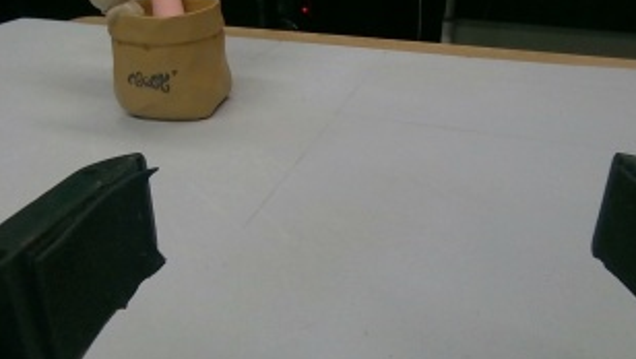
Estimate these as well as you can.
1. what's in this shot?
A tan bag-like container with dark lettering and something pink in it sits near the back of a white tabletop, with two dark gripper fingers in the foreground.
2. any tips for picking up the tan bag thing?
Grip it gently by the sides and keep it upright so whatever is inside doesn't spill out.
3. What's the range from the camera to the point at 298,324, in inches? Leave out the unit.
7.1
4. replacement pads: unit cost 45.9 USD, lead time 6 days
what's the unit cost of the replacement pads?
The unit cost is 45.9 USD.
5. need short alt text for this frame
Dark gripper fingers open over a white tabletop with a tan container near the far edge.
